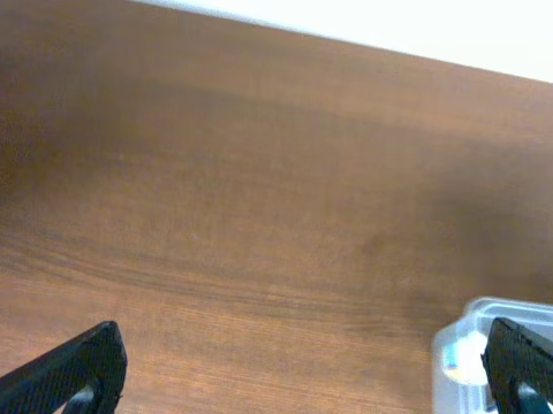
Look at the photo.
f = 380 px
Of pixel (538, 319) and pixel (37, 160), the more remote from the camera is pixel (37, 160).
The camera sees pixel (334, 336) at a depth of 36.2cm.
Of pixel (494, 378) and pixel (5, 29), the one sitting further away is pixel (5, 29).
